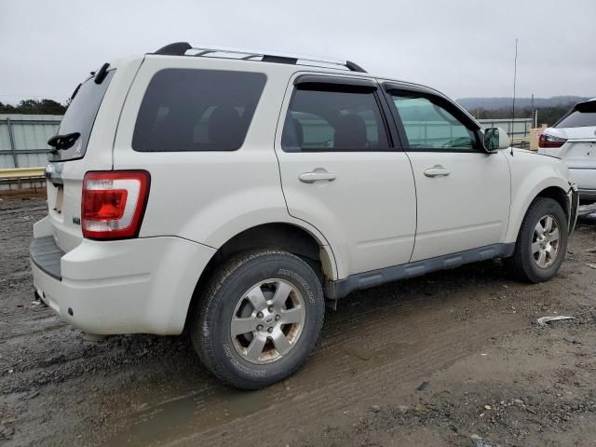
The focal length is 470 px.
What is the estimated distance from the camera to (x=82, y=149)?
8.39 feet

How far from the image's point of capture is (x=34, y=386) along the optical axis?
3.00 m

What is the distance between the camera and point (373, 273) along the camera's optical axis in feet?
11.1

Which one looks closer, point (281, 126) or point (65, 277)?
point (65, 277)

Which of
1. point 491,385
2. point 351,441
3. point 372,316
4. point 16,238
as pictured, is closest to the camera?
point 351,441

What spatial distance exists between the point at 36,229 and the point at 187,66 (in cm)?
182

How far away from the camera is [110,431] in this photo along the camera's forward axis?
2.54 meters

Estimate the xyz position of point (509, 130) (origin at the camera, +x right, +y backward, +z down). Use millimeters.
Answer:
(11369, -25328, -4972)

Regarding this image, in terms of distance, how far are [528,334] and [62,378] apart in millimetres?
3323

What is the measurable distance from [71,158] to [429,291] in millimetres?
3371

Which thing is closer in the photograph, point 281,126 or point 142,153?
point 142,153

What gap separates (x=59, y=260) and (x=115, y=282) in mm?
656

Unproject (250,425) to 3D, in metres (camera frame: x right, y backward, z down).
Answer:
(-0.26, -2.56, 1.09)

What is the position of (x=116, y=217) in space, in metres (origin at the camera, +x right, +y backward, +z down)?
(-0.91, -2.37, -0.03)

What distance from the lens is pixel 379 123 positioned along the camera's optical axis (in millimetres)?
3447

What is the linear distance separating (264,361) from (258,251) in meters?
0.67

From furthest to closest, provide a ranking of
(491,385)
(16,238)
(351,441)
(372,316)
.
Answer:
(16,238)
(372,316)
(491,385)
(351,441)

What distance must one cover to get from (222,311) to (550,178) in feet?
11.5

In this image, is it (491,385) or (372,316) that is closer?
(491,385)

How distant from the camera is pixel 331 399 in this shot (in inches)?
109

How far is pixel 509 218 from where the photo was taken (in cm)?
422

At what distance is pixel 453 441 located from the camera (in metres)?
2.36

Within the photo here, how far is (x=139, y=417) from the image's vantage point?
104 inches
